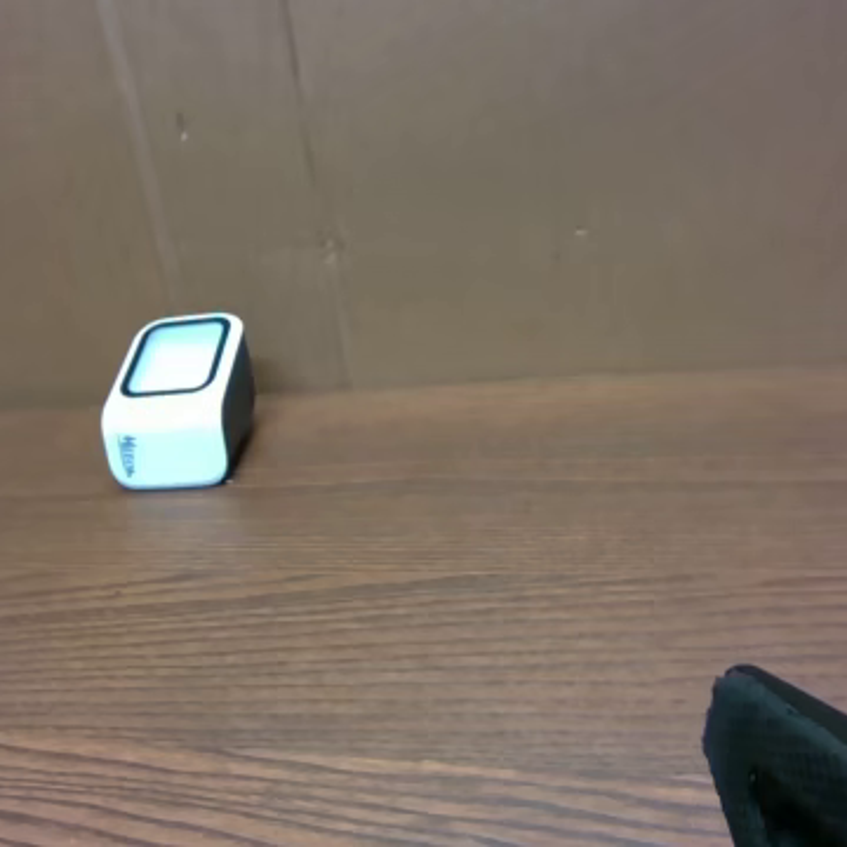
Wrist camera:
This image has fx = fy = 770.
end effector tip to the white barcode scanner distance: 44 centimetres
